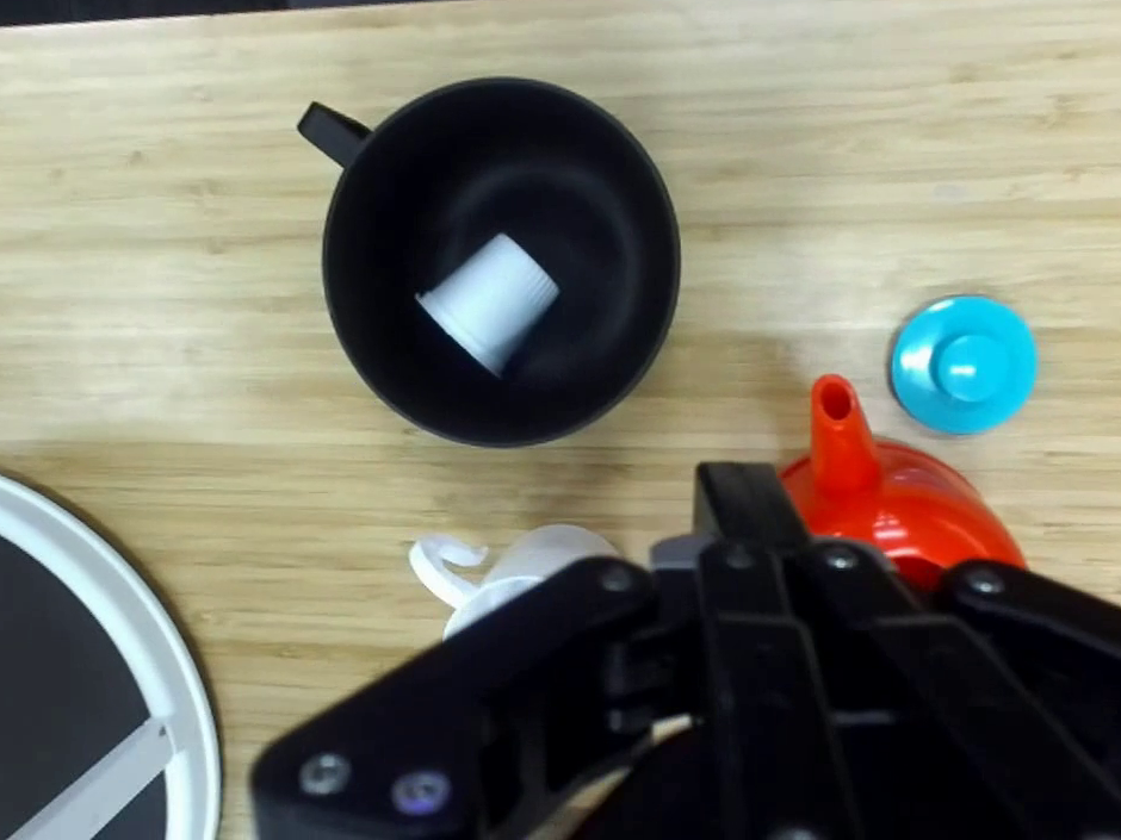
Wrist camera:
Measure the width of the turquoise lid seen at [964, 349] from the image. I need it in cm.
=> 5.8
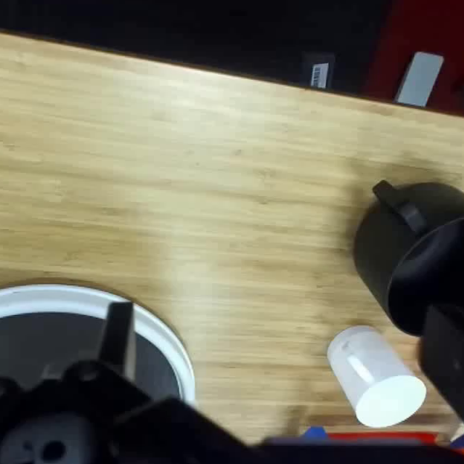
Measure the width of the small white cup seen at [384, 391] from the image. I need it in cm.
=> 6.7
